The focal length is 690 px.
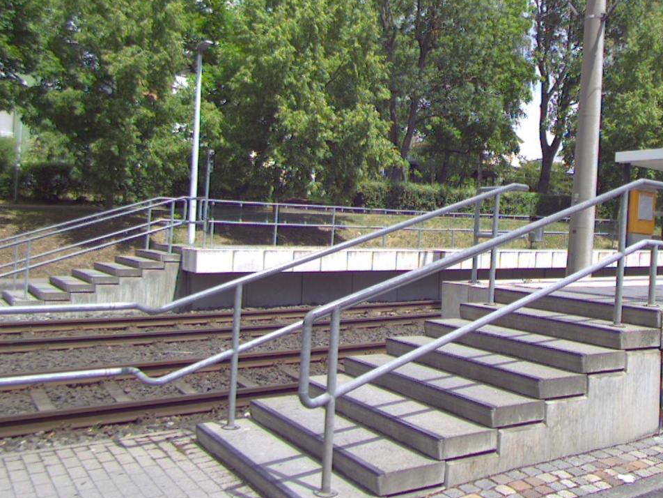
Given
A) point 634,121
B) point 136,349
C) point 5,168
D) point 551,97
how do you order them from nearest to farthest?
point 136,349 < point 5,168 < point 634,121 < point 551,97

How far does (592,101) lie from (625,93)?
25041mm

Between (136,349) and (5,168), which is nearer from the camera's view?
(136,349)

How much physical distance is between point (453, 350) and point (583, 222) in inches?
337

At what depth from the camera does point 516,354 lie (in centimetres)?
469

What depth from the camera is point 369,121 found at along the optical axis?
21466mm

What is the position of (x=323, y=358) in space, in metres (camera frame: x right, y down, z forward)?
(-0.08, 1.30, 8.49)

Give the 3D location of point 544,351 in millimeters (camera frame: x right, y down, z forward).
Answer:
(1453, 666, 4561)

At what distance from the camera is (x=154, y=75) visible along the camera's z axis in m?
20.6

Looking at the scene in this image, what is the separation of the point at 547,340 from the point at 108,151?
56.9 ft

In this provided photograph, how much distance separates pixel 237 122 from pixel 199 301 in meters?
11.2

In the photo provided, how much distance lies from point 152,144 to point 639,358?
17417 millimetres

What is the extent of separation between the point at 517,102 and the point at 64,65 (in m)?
42.0

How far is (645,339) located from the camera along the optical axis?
467 cm

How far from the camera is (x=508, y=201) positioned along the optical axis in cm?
3746

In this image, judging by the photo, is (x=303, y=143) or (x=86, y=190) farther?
(x=86, y=190)

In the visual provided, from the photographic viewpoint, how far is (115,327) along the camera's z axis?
10761 mm

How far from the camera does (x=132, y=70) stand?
1859 centimetres

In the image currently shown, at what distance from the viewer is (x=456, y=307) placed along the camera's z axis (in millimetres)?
5886

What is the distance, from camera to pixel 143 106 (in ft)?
63.9

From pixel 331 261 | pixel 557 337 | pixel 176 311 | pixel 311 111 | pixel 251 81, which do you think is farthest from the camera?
pixel 251 81

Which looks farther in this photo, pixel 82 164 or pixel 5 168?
pixel 5 168

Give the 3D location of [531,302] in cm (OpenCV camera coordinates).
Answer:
(161, 41, 540)
